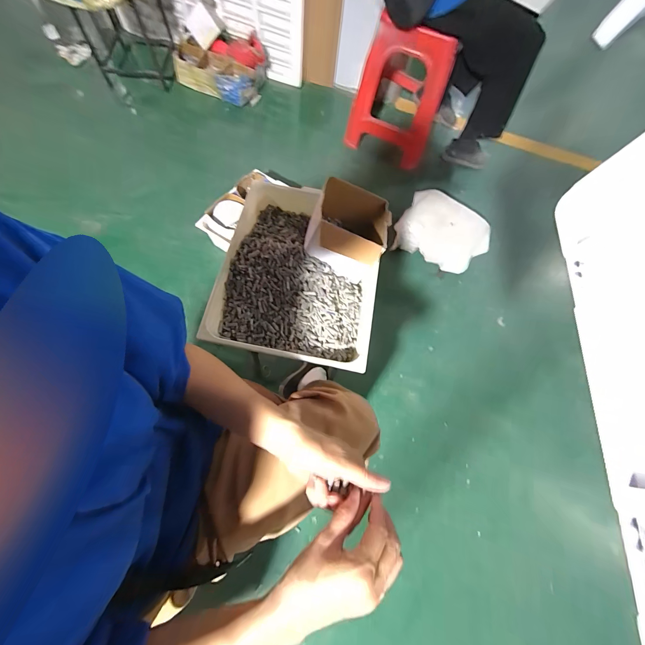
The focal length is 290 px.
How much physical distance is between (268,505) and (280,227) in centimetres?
48.9

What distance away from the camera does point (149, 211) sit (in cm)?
115.3

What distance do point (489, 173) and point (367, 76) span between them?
0.674 metres

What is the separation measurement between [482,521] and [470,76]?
1.611 metres

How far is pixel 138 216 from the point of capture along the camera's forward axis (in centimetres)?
112.4

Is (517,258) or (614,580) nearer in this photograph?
(614,580)

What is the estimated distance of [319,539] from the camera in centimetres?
28.0

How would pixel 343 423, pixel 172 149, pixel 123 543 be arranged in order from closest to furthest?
pixel 123 543
pixel 343 423
pixel 172 149

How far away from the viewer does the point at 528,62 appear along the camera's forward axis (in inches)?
40.73

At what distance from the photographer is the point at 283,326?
0.534m

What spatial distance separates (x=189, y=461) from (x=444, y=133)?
1695mm

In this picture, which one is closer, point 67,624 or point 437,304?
point 67,624

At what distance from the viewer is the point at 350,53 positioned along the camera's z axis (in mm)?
1375

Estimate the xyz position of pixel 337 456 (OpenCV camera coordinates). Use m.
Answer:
(0.017, 0.151, 0.323)

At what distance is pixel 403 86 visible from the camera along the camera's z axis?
1392 mm

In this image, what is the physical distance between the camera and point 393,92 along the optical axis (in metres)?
1.438

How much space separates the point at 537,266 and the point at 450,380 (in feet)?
2.438

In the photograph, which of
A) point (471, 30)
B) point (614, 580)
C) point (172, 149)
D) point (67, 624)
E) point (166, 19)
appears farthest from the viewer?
point (166, 19)

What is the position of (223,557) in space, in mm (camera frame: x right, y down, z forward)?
(-132, 314, 383)

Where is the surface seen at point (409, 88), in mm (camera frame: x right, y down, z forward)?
(416, -1120, 1374)

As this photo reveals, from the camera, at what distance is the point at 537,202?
1211 millimetres

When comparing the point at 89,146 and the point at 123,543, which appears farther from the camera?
the point at 89,146

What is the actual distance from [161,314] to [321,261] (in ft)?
0.979
